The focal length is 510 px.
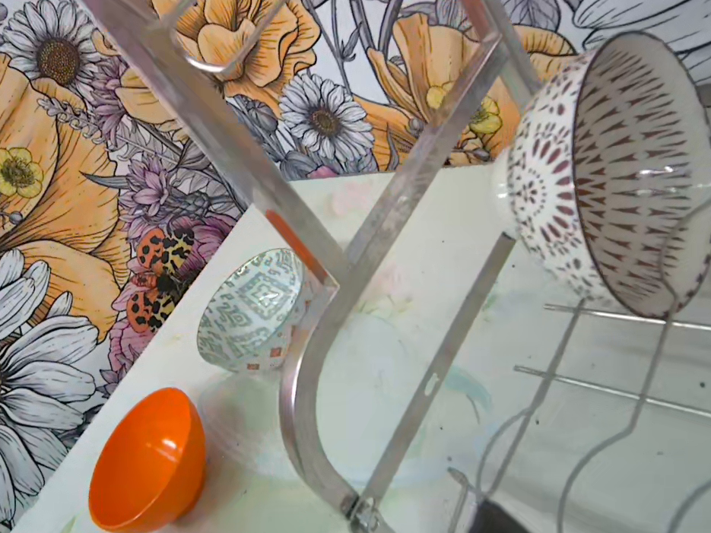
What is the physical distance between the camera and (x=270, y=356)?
0.407 m

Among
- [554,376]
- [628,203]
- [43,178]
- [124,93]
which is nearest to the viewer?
[628,203]

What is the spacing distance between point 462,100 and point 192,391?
0.373 m

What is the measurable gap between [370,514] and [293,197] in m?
0.131

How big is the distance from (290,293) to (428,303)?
131 millimetres

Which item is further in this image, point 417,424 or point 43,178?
point 43,178

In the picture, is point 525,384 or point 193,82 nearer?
point 193,82

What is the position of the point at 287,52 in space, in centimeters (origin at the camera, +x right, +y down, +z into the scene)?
(-7.3, -21.2, 53.5)

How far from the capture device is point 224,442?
43.1 centimetres

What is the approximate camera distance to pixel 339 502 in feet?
0.755

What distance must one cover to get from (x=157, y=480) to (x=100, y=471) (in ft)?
0.166

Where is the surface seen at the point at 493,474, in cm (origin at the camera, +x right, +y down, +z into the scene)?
(6.9, 10.5, 31.3)

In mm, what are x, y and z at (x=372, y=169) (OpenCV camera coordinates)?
(14, -106, 625)

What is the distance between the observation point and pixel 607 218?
12.04 inches

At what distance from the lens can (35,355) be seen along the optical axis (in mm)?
567

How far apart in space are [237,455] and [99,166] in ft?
1.321

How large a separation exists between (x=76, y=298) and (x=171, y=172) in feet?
0.685

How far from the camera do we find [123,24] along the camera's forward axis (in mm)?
154

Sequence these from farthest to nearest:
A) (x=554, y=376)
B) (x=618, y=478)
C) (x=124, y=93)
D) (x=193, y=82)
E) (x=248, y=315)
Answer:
(x=124, y=93) → (x=248, y=315) → (x=554, y=376) → (x=618, y=478) → (x=193, y=82)

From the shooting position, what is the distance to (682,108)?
288 mm

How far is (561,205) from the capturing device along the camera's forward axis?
0.739 ft

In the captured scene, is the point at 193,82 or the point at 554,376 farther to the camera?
the point at 554,376

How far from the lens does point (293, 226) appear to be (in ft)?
0.681
